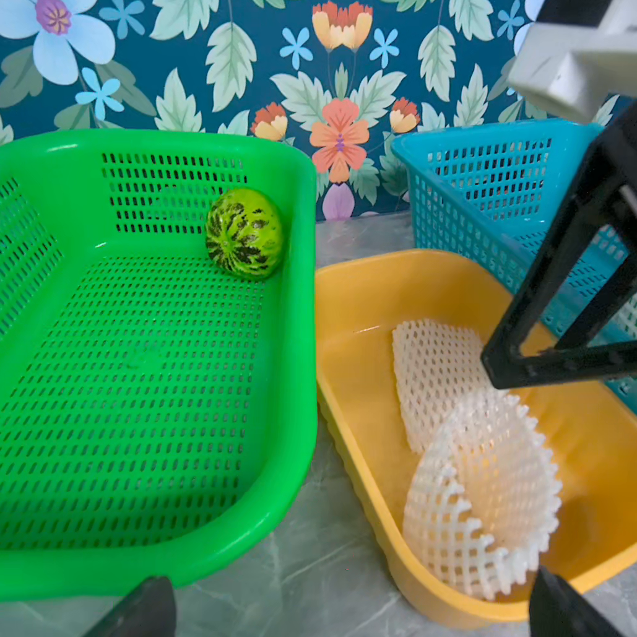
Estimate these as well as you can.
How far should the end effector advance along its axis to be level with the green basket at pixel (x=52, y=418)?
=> 176 millimeters
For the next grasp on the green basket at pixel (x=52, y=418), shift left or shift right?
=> left
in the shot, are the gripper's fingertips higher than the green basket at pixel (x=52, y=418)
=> no
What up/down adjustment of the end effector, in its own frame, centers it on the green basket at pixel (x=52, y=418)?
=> down: 74 millimeters
